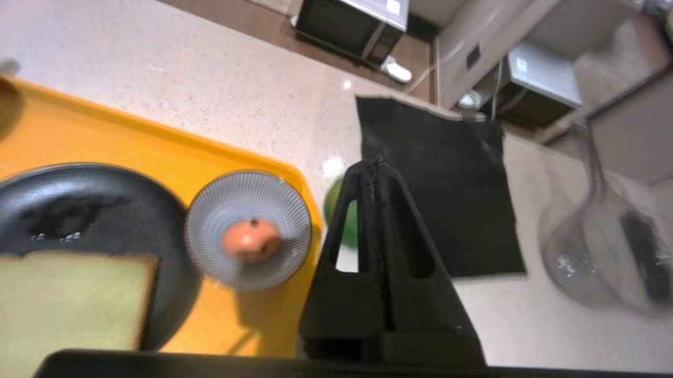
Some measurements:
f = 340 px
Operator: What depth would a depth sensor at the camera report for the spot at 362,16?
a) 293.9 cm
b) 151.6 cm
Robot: b
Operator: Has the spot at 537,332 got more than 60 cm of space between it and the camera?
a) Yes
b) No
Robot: b
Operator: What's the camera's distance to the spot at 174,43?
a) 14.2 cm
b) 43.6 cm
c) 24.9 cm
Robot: b
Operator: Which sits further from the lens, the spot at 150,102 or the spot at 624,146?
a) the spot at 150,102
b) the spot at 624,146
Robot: b
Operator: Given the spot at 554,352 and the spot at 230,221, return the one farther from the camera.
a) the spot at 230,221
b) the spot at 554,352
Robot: b
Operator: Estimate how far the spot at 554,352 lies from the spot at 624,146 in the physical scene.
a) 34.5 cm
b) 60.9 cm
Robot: b
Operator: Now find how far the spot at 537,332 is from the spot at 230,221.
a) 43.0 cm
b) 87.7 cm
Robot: a
